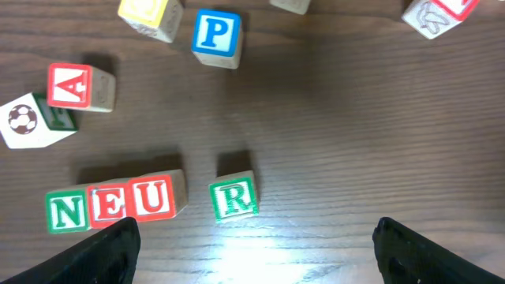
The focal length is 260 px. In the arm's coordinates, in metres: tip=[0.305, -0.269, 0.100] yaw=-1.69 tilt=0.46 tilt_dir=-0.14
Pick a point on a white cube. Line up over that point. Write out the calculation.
White cube: pixel (434, 16)
Where the gripper would land: (251, 193)
Gap right in the image ≈ 0.125 m
Gap up in the image ≈ 0.123 m
Image right, in the arm's axes = (cos(yaw), sin(yaw)) = (cos(-1.69), sin(-1.69)) = (-0.119, -0.993)
Image up, in the arm's axes = (-sin(yaw), cos(yaw)) = (0.993, -0.119)
Move = gap right × image right + gap up × image up = 0.125 × (-0.119, -0.993) + 0.123 × (0.993, -0.119) = (0.107, -0.139) m
Goal = tip + move = (0.305, -0.269) + (0.107, -0.139) = (0.412, -0.408) m
Length of the move = √(0.107² + (-0.139)²) = 0.175 m
Already lined up (within 0.02 m)? 0.175 ≥ 0.02, so no
